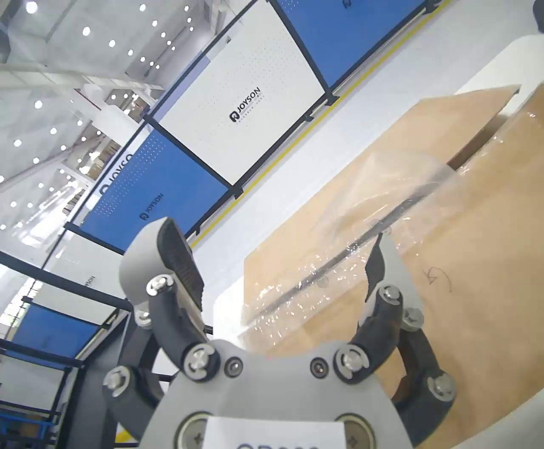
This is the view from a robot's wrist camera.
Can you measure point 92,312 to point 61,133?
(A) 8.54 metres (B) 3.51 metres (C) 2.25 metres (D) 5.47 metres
B
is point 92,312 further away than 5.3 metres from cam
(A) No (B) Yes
A
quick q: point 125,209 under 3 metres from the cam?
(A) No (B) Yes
B
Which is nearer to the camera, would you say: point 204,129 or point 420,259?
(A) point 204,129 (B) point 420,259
B
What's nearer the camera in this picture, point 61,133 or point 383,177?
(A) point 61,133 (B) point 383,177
B
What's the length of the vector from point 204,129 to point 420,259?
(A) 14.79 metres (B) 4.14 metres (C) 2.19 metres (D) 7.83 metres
C
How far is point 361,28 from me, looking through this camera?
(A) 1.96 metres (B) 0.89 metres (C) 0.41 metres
A
